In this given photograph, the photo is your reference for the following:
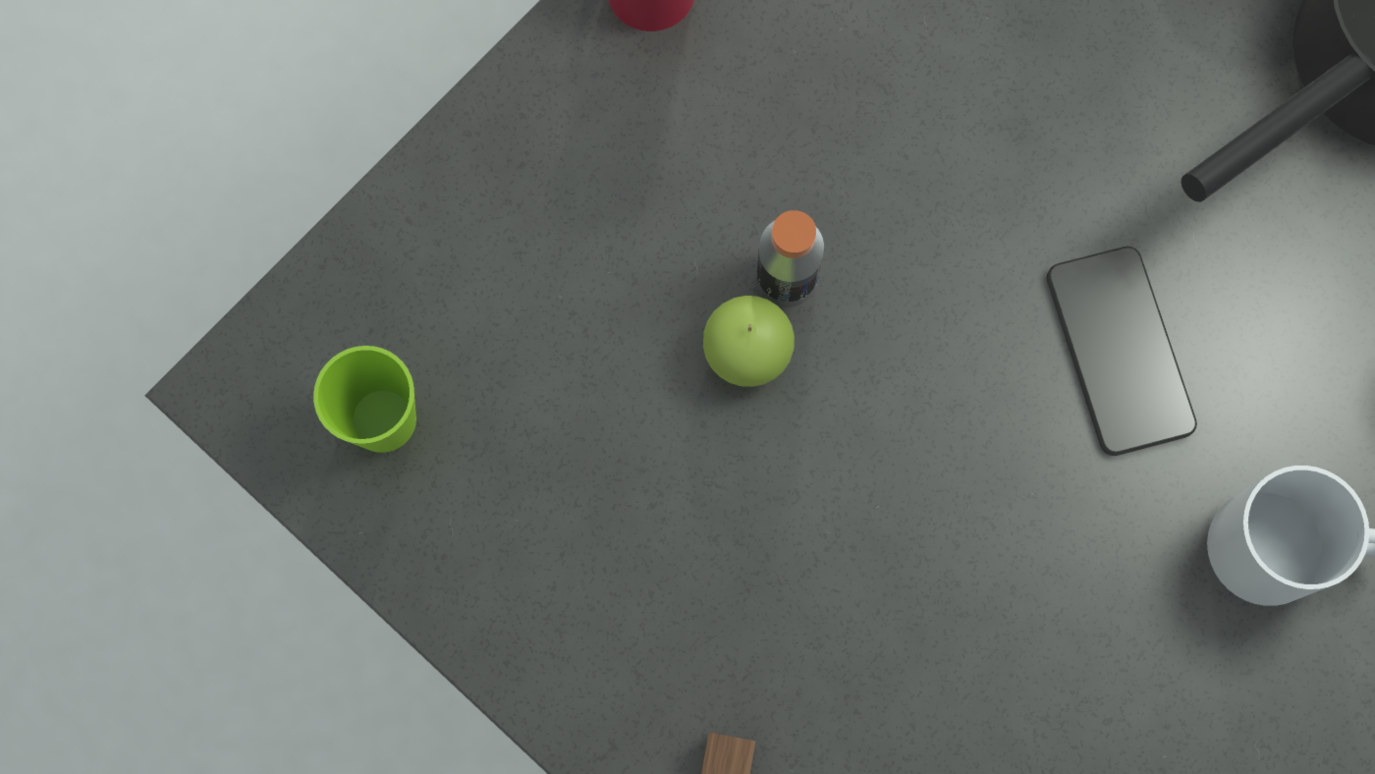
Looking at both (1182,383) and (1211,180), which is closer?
(1211,180)

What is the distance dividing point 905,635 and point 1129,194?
369 mm

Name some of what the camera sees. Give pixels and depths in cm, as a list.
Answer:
- cup (366, 399): 131.8 cm

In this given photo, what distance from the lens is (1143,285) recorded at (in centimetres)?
133.1

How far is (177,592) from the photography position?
2073mm

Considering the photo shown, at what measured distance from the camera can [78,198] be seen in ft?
7.173

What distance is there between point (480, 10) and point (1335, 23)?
3.946 ft

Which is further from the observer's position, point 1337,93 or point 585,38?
point 585,38

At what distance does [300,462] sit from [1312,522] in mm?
720

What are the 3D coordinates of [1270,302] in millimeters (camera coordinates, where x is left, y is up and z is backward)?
(-425, 62, -1336)

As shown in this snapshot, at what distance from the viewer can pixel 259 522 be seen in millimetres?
2092

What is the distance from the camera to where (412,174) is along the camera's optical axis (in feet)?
4.473

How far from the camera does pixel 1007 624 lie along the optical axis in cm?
128.1

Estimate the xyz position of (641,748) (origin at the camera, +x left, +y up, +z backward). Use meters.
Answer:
(0.031, -0.249, -1.262)

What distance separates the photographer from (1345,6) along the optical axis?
1.388 metres

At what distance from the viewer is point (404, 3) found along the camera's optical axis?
224.5 cm

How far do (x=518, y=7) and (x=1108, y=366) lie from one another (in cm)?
114.9
